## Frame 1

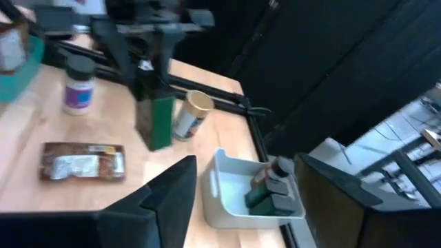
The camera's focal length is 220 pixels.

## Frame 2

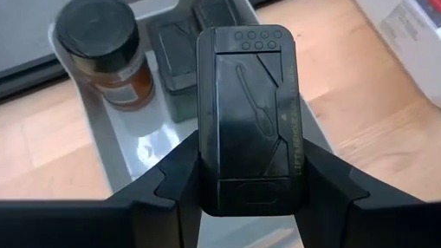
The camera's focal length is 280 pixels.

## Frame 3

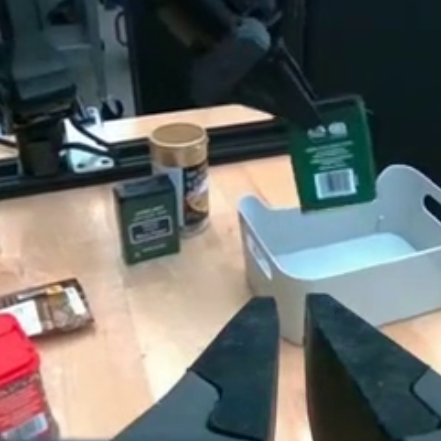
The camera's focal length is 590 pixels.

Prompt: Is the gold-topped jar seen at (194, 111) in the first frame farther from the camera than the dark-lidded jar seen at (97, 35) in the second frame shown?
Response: yes

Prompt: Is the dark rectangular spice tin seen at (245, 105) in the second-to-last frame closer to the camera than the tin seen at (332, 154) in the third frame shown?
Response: yes

